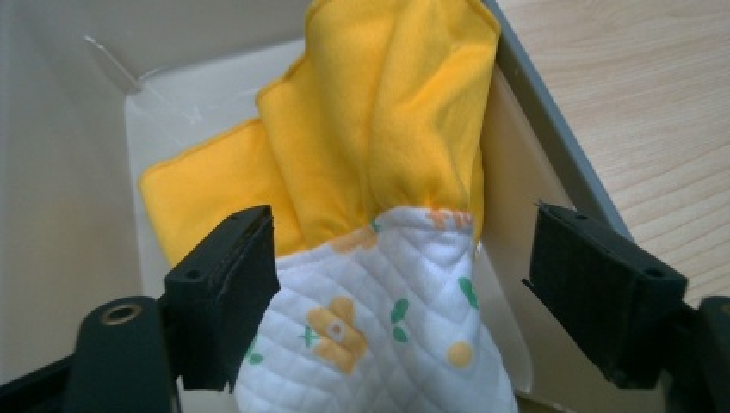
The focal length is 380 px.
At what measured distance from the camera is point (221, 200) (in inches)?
6.53

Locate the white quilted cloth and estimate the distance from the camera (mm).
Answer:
[379,329], 130 mm

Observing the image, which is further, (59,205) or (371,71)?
(59,205)

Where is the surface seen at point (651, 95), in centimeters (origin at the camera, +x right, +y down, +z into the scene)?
(18.0, -7.0, 23.3)

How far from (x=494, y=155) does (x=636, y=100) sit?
14.5cm

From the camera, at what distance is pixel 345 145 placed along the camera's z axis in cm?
12.7

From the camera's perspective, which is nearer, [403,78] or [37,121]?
[403,78]

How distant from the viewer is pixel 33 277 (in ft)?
0.428

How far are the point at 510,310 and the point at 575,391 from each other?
51mm

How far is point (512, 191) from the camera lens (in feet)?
0.499

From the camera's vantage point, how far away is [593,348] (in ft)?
0.252

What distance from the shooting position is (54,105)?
0.549ft

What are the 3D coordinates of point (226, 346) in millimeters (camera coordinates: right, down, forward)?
(-26, 26, 70)

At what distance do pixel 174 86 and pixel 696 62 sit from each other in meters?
0.335

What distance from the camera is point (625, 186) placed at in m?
0.212

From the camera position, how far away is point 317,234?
154 millimetres

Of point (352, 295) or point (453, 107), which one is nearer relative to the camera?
point (453, 107)

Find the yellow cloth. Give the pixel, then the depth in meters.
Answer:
(379, 112), 0.112 meters

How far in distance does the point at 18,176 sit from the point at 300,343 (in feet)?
0.402
